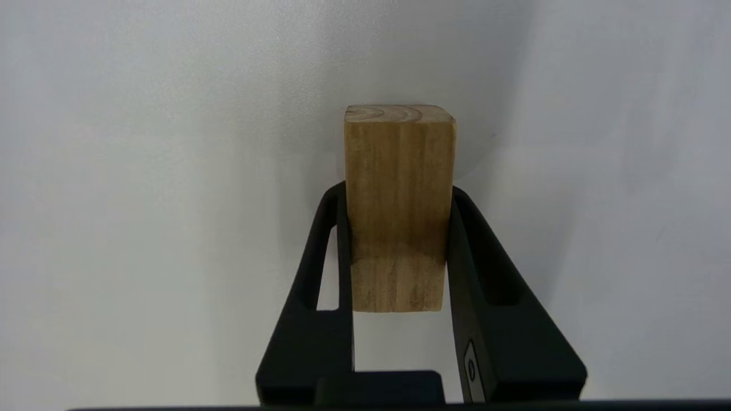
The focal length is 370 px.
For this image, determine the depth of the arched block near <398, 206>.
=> Estimated at 9.7 cm.
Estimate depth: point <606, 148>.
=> Roughly 12.1 cm from the viewpoint.
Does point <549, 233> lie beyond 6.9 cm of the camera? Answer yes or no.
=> Yes
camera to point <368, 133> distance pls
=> The depth is 9.0 cm.
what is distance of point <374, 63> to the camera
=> It's 10.8 cm away.
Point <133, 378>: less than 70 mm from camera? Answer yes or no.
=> No
